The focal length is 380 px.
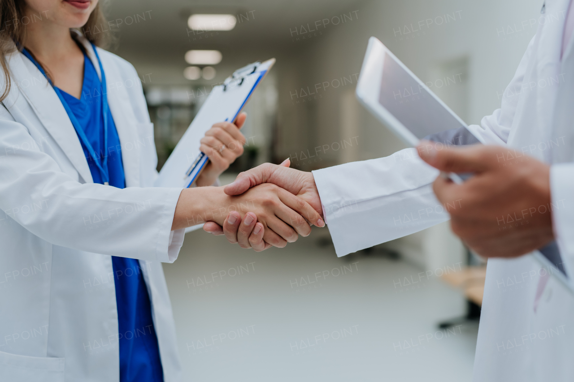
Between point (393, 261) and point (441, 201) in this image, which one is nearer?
point (441, 201)

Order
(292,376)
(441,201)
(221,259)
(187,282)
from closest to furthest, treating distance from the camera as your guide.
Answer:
(441,201)
(292,376)
(187,282)
(221,259)

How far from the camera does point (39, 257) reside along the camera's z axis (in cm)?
85

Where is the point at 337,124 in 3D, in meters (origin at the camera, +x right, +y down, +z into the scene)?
(0.83, -1.11, 6.30)

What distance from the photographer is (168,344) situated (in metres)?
1.04

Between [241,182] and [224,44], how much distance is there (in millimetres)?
8018

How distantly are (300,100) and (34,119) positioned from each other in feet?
26.0

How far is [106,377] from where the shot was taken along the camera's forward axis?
904 millimetres

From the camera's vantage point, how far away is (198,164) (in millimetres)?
1101

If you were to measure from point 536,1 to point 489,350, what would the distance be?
2758 millimetres

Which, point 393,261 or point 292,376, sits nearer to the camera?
point 292,376

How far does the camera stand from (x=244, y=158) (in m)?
11.3

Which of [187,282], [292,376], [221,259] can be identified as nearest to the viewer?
[292,376]

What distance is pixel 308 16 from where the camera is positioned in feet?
20.3

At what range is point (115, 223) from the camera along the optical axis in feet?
2.68

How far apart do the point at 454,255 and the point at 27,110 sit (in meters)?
3.65

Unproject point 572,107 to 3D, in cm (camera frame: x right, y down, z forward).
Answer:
(51, -15, 67)

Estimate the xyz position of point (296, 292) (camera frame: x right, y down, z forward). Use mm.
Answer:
(89, 942, 3496)

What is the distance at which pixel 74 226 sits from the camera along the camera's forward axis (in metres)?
0.78

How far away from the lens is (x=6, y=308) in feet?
2.74

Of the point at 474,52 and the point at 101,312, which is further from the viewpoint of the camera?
the point at 474,52

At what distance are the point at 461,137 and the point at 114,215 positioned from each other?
70cm

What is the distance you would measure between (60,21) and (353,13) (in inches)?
206
